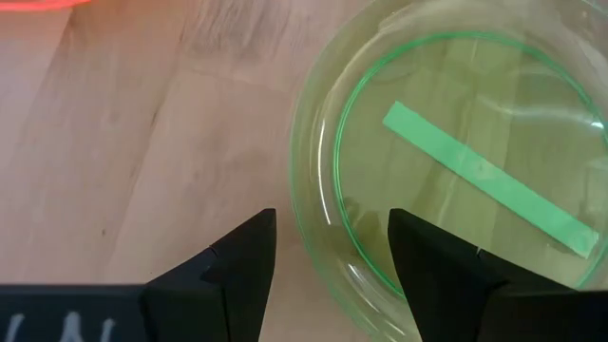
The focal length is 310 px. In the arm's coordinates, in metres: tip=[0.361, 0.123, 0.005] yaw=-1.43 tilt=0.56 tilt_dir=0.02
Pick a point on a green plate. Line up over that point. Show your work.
Green plate: pixel (456, 180)
Where the gripper would land: (331, 228)
Gap right in the picture ≈ 0.050 m
Gap up in the picture ≈ 0.018 m
Picture right, in the arm's axes = (cos(yaw), sin(yaw)) = (cos(-1.43), sin(-1.43)) = (0.140, -0.990)
Picture up, in the arm's axes = (-sin(yaw), cos(yaw)) = (0.990, 0.140)
Move = gap right * picture right + gap up * picture up = 0.050 * (0.140, -0.990) + 0.018 * (0.990, 0.140) = (0.025, -0.047) m
Target = tip + move = (0.361, 0.123) + (0.025, -0.047) = (0.386, 0.076) m
Length of the move = sqrt(0.025^2 + (-0.047)^2) = 0.053 m
Lined up to begin with (within 0.02 m)? 0.053 >= 0.02, so no
